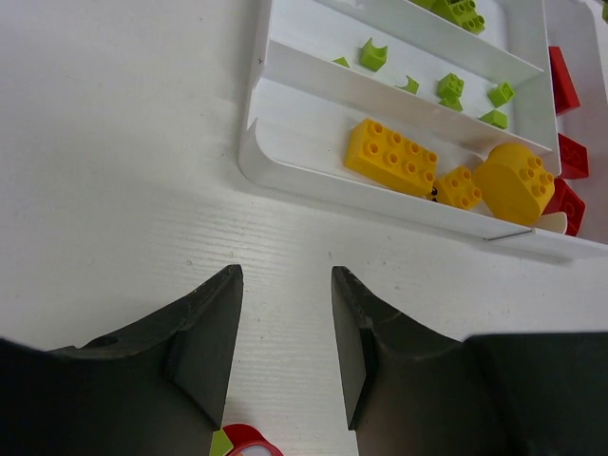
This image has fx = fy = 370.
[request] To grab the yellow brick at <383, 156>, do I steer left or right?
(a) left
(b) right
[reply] (b) right
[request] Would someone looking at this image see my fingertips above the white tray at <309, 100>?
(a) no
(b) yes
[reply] (a) no
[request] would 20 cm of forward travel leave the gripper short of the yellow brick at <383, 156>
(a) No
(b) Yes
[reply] (a) No
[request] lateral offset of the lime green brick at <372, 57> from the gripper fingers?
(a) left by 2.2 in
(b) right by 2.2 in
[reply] (b) right by 2.2 in
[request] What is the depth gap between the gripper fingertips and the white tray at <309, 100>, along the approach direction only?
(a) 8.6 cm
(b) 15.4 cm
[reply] (b) 15.4 cm
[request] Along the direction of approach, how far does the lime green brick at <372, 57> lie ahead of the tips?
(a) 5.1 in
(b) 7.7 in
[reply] (b) 7.7 in
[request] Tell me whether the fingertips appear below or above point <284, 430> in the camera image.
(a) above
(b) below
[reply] (a) above
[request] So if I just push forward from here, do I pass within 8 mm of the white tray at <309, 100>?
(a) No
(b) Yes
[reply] (a) No
